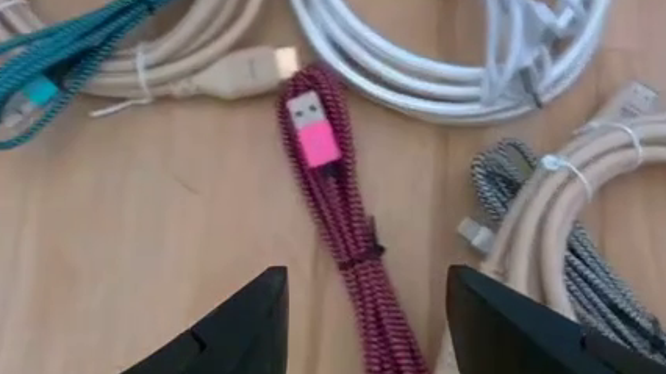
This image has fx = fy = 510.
**In a left-right flipped copy of this picture, which side would the beige-and-grey coil near 641,235 be on relative to the white coil near 455,2, left or right?**
Left

**To correct an aim that landed on the white coil near 455,2 when the beige-and-grey coil near 641,235 was the target, which way in the image should it move, left or right?**
Right

